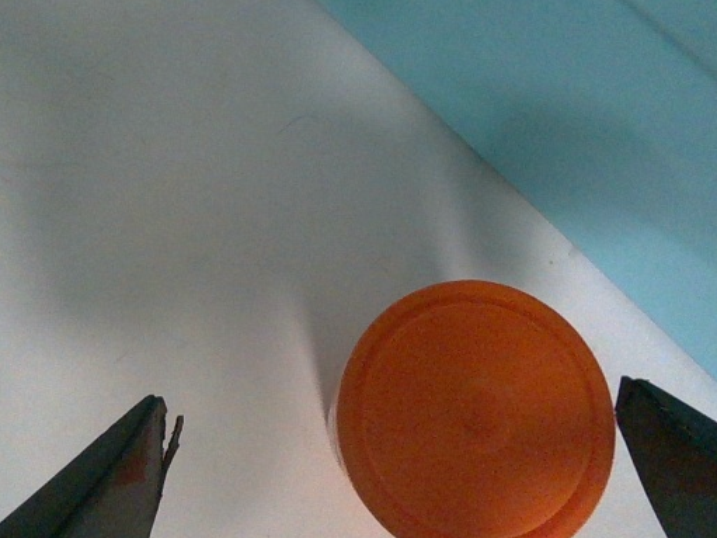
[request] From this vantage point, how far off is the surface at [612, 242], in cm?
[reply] 17.0 cm.
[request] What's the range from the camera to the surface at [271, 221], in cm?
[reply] 18.0 cm.
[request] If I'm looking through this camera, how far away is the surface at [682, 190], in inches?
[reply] 5.3 in.
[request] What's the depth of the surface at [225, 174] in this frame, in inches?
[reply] 7.2 in.
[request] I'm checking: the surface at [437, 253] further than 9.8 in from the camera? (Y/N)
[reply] N.
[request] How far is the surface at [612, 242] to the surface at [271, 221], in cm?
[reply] 10.4 cm.
